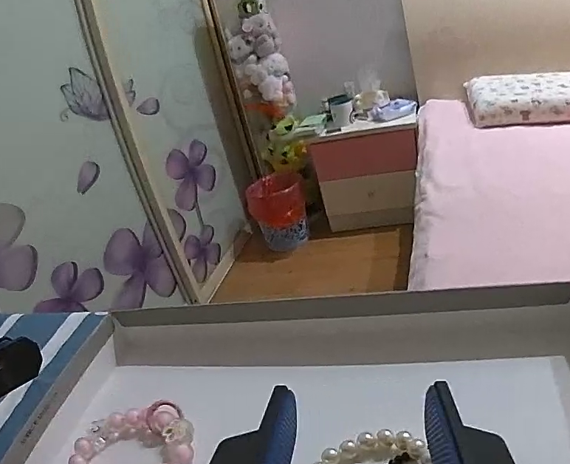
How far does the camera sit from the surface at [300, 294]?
Roughly 5.5 ft.
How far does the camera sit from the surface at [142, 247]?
Roughly 5.1 ft.
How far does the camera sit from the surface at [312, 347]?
Roughly 0.9 ft.
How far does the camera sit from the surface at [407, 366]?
Roughly 0.8 ft.
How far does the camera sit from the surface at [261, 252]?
Roughly 6.8 ft.
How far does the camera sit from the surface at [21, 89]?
Roughly 3.6 ft.
